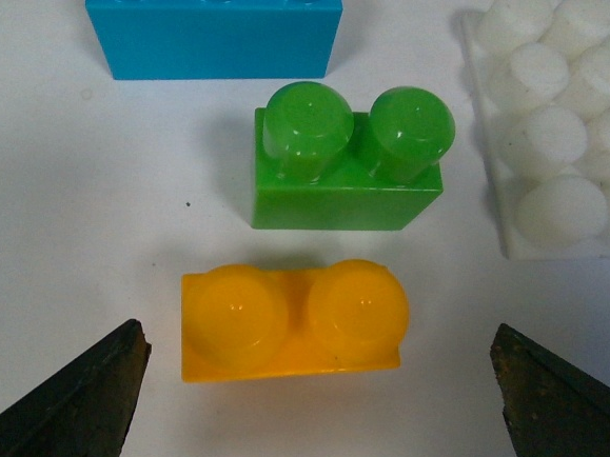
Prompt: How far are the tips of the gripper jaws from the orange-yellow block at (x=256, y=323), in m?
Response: It's 0.015 metres.

